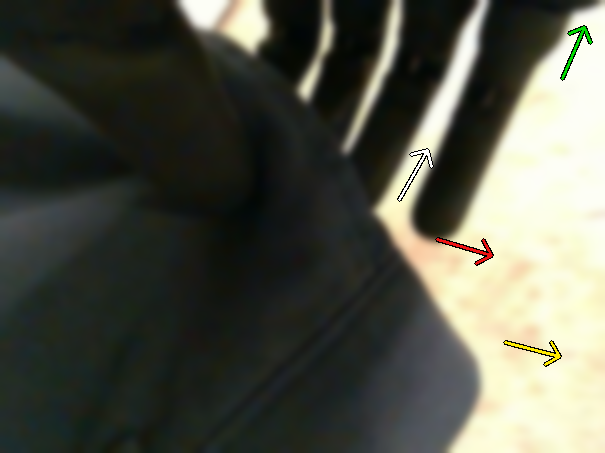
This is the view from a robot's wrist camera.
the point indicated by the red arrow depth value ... 22.7 in
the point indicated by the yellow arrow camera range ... 20.5 in
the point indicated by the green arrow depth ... 23.0 in
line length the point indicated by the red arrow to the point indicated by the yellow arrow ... 5.7 in
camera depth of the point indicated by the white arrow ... 24.7 in
